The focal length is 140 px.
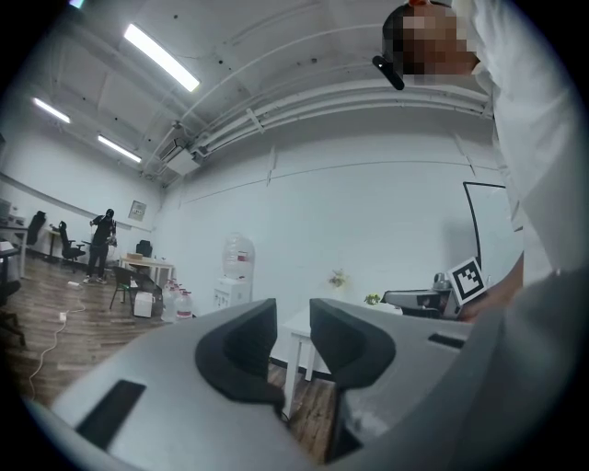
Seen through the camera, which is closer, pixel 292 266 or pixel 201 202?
pixel 292 266

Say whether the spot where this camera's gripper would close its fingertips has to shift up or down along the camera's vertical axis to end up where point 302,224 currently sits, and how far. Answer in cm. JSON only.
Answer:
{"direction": "up", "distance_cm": 13.8}

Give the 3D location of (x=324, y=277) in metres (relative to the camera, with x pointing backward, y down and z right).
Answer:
(-1.212, 0.415, 0.291)

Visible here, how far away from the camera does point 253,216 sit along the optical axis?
173.1 cm

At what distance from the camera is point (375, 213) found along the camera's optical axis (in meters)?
1.177

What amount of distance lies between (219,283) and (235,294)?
0.699 ft

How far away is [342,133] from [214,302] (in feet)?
8.451

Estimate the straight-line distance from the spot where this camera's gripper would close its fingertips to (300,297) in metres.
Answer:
1.270

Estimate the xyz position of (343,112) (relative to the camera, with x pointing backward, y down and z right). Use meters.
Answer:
(-1.683, -1.858, 0.796)

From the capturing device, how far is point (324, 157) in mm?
1575

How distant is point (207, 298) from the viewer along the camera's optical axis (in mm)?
1704

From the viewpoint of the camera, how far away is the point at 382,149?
1306 millimetres

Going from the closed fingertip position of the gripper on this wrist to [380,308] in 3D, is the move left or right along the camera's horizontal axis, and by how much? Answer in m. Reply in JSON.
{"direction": "right", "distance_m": 0.701}

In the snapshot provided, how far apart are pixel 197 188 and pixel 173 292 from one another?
2.185 meters

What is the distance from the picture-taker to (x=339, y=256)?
3.977 ft

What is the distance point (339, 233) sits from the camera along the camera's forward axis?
1267mm

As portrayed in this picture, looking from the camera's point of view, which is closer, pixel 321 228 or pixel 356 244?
pixel 356 244

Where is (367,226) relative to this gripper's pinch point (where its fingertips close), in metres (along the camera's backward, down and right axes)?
(-1.069, -0.102, 0.682)

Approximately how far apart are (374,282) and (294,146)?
1.967 m

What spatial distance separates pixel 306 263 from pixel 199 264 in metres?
1.764

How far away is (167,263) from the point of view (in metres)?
2.248

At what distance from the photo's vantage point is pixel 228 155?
2.492 meters

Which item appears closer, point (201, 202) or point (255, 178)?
point (255, 178)

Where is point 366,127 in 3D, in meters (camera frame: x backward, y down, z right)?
(-1.465, -1.408, 0.997)

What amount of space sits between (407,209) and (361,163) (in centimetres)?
70.0

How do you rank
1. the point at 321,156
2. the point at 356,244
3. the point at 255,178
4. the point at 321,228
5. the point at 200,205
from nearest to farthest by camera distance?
the point at 356,244
the point at 321,228
the point at 321,156
the point at 255,178
the point at 200,205

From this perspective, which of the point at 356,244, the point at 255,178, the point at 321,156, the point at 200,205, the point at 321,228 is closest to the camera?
the point at 356,244
